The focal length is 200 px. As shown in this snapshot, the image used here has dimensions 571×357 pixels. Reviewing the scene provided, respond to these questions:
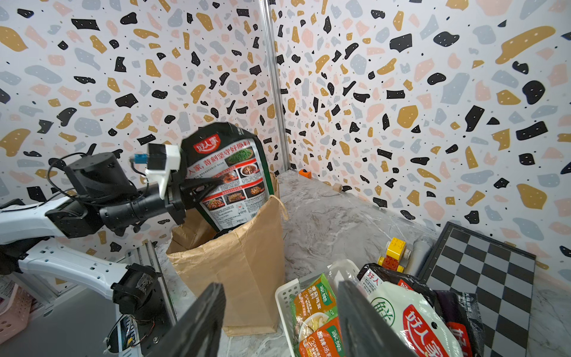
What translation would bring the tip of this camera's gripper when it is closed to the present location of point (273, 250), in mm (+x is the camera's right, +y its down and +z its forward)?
(-18, 100, 343)

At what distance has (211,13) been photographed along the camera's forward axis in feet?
2.356

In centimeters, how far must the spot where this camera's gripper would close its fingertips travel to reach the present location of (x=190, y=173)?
35.0

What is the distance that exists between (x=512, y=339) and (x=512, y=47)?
52.8 cm

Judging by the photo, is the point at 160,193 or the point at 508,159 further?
the point at 508,159

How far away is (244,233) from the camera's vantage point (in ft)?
1.124

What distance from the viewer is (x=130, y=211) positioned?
353 mm

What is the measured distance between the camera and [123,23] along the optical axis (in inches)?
23.22

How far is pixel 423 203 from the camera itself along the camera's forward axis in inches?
25.96

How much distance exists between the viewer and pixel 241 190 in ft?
1.365

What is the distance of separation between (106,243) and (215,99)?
2.073ft

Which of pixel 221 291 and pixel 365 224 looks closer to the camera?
pixel 221 291

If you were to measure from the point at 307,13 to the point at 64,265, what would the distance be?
94.8 centimetres

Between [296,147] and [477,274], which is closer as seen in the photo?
[477,274]

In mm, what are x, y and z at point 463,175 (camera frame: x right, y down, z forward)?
(498, -6, 545)

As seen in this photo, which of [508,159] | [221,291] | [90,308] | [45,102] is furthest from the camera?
[90,308]

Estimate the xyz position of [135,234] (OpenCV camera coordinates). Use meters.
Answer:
(-0.557, 0.204, 0.760)

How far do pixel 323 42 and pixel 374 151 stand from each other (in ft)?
1.314

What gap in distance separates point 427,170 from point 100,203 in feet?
2.634

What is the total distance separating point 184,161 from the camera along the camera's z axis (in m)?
0.371

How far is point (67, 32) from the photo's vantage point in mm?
527

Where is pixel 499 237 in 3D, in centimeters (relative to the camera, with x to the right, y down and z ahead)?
(58.6, 15.0, 53.5)

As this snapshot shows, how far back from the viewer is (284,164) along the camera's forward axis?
1.116 m

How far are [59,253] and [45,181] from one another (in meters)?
0.272

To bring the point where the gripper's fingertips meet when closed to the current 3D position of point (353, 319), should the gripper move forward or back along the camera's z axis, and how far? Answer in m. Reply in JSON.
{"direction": "back", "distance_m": 0.019}

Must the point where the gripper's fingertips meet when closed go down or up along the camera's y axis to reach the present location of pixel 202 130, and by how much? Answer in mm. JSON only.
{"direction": "up", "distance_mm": 129}

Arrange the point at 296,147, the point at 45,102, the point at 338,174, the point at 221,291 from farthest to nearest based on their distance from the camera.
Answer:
1. the point at 296,147
2. the point at 338,174
3. the point at 45,102
4. the point at 221,291
